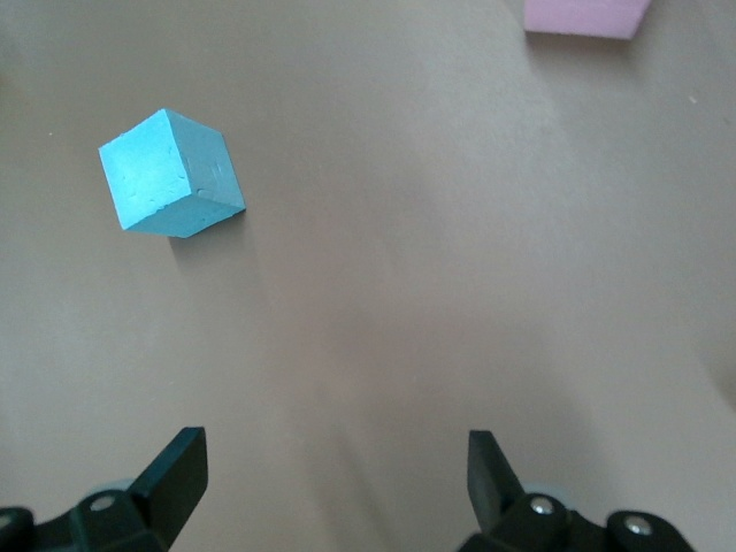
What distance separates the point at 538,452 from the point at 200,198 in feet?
0.859

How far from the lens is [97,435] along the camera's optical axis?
374 millimetres

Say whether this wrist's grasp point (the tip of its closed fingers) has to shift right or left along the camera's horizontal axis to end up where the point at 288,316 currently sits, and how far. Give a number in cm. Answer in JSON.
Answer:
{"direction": "left", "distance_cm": 4.8}

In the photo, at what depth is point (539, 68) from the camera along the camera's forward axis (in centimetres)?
26.7

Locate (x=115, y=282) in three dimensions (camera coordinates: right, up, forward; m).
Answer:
(-0.214, -0.004, 0.371)

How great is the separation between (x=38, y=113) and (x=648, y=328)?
516mm

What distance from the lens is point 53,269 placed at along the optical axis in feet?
1.292

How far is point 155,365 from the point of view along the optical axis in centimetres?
35.5

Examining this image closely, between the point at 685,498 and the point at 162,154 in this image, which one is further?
the point at 162,154

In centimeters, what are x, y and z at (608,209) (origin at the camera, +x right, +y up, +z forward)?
(13.6, 3.9, 25.3)

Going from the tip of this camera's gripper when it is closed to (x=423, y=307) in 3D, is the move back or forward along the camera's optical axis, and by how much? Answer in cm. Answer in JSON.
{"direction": "forward", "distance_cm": 12.3}

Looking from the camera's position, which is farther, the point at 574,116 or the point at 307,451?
the point at 307,451

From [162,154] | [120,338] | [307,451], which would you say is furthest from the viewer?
[120,338]

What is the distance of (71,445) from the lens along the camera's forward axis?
15.11 inches

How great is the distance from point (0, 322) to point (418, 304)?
399 mm

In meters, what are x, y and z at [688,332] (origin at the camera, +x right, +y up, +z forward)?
(0.173, -0.030, 0.240)

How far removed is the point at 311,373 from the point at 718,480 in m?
0.243

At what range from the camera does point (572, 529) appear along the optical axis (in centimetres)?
9.9

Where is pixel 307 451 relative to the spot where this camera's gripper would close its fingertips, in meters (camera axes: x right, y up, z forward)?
(-0.034, -0.062, 0.148)

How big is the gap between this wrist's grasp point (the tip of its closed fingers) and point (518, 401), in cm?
14.5

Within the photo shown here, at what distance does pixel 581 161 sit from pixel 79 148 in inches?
15.81

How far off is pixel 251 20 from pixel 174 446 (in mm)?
316

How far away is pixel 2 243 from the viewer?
41.5 centimetres

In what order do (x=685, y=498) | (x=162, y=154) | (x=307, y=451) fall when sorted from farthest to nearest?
(x=307, y=451), (x=162, y=154), (x=685, y=498)

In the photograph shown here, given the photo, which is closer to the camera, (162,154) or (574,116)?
(574,116)

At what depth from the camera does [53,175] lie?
39.6cm

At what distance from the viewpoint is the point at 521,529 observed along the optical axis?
9.6cm
